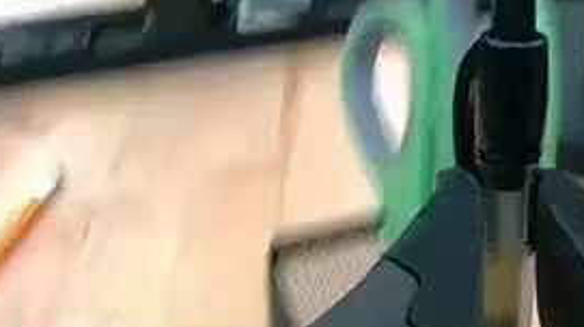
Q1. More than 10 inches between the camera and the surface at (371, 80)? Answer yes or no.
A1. no

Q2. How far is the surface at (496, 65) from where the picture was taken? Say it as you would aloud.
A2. four inches

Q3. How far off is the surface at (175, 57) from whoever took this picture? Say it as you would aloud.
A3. nineteen inches

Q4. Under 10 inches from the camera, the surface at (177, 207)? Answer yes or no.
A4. no

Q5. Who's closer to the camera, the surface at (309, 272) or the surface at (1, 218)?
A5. the surface at (309, 272)

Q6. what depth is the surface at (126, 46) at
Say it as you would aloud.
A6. nineteen inches

